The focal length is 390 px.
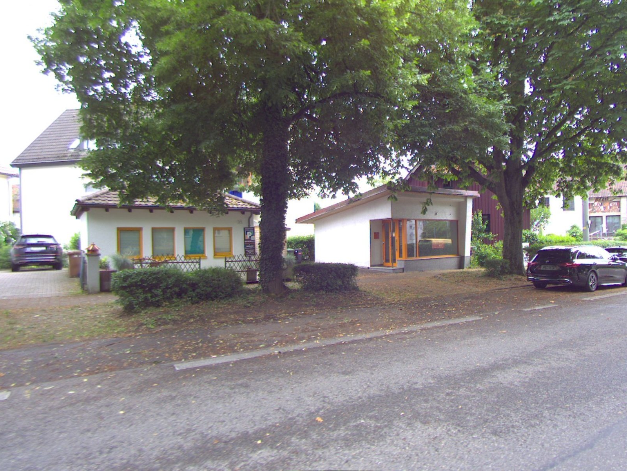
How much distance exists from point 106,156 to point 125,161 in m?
0.45

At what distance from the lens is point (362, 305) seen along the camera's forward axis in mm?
8806

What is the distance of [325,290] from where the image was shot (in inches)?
389

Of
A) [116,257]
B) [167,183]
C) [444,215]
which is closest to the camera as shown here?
[167,183]

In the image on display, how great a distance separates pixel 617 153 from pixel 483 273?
5829 millimetres

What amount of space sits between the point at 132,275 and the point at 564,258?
474 inches

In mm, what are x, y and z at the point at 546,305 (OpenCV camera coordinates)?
(5326, 1530, 8448)

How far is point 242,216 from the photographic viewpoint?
16.8m

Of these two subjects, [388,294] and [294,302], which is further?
[388,294]

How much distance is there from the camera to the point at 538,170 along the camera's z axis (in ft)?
47.0

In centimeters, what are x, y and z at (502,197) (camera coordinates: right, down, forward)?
(734, -142, 1450)

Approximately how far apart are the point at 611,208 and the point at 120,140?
206 ft

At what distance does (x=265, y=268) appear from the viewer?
30.1 ft

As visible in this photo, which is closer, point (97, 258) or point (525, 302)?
point (525, 302)

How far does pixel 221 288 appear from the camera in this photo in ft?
28.7

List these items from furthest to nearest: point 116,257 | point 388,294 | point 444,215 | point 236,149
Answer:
point 444,215 > point 236,149 > point 116,257 > point 388,294

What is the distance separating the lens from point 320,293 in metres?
9.59

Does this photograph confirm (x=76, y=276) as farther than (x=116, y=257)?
Yes

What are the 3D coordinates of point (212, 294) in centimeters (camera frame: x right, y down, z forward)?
(-222, 125, 875)

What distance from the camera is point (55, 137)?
28.5 m

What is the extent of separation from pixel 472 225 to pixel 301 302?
17.4 meters

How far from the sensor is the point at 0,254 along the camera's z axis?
23188mm

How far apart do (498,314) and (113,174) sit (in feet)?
27.2
